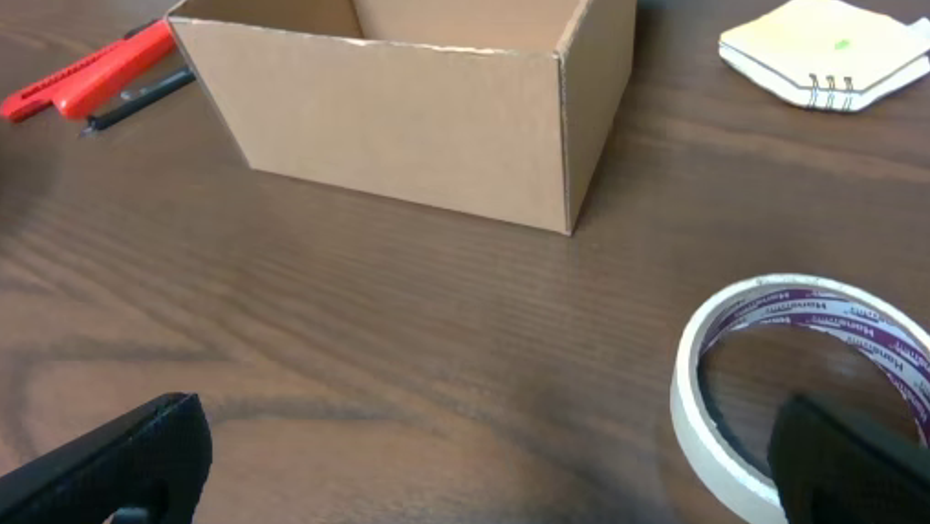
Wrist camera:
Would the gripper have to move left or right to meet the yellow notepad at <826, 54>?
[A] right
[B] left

[A] right

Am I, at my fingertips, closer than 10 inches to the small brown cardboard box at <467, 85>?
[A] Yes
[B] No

[A] Yes

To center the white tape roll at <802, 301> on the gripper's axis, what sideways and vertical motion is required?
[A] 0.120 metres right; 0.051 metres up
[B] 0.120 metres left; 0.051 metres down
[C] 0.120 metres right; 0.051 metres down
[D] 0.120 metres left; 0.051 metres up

[C] 0.120 metres right; 0.051 metres down

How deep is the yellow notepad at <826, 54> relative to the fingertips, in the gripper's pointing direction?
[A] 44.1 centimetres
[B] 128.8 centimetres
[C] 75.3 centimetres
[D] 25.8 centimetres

[D] 25.8 centimetres

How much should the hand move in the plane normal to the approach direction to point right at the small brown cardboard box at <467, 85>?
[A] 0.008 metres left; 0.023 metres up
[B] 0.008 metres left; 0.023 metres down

[A] 0.008 metres left; 0.023 metres up

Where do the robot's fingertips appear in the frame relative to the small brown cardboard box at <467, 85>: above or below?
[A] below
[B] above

[A] below

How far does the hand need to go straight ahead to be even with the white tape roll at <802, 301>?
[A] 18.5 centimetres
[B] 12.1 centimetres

[B] 12.1 centimetres

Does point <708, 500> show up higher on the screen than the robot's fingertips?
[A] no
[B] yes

[A] no

